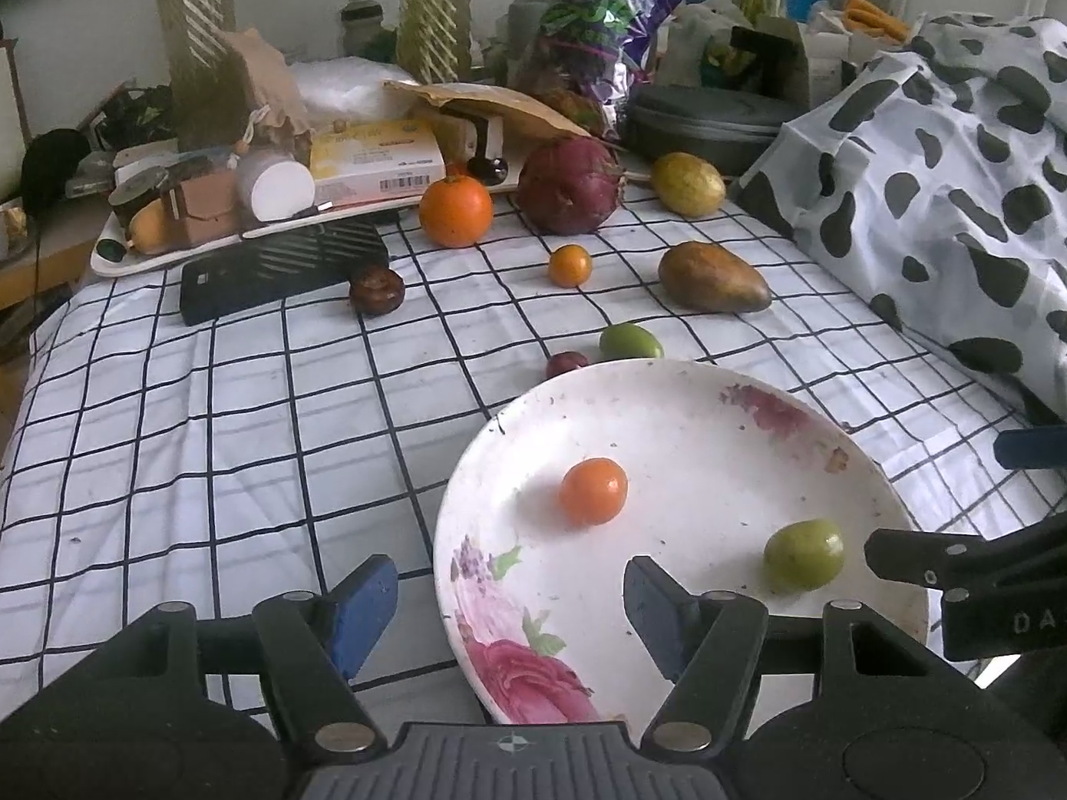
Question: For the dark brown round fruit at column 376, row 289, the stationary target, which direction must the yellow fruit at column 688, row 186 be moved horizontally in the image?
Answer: left

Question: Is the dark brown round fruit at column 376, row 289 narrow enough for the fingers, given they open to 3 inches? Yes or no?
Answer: yes

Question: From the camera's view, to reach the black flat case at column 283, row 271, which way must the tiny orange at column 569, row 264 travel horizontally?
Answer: left

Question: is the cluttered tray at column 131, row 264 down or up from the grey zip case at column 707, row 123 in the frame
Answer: down

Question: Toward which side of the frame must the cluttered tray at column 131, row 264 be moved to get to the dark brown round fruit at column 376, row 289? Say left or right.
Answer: right

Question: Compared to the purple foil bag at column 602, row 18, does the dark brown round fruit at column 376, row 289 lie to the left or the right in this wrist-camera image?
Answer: left

